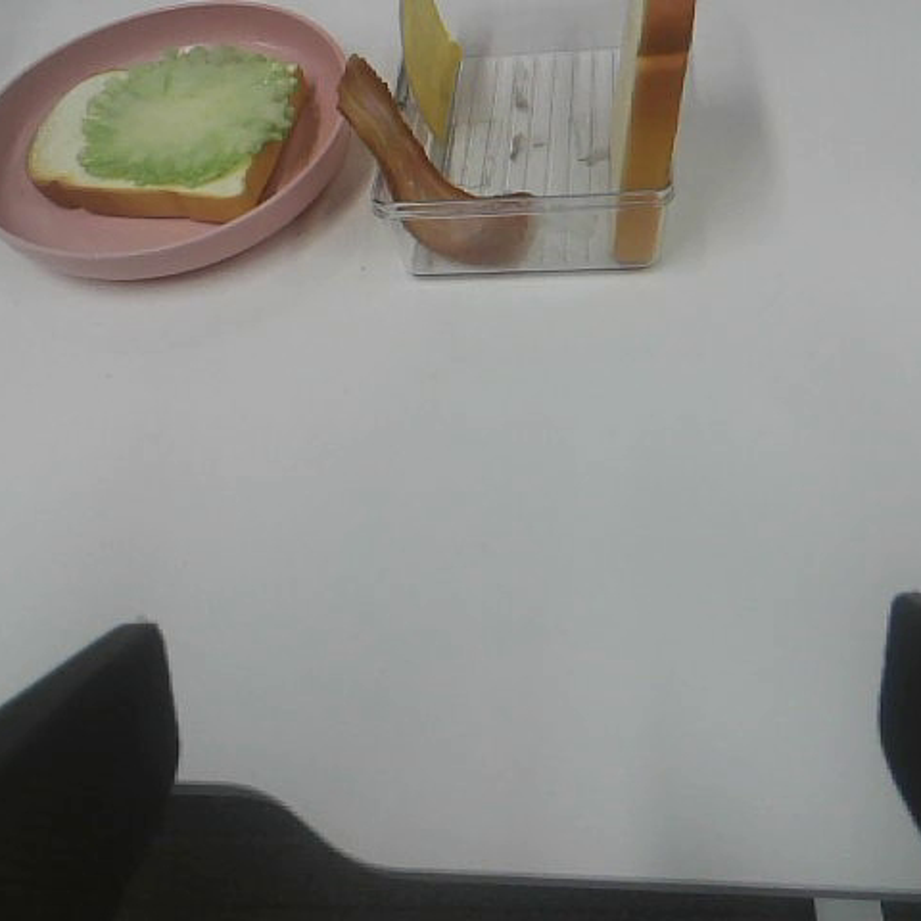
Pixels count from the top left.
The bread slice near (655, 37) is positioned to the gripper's right.
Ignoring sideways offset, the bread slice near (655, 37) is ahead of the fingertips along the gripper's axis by 28.0 centimeters.
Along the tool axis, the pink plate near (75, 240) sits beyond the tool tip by 39.3 centimeters.
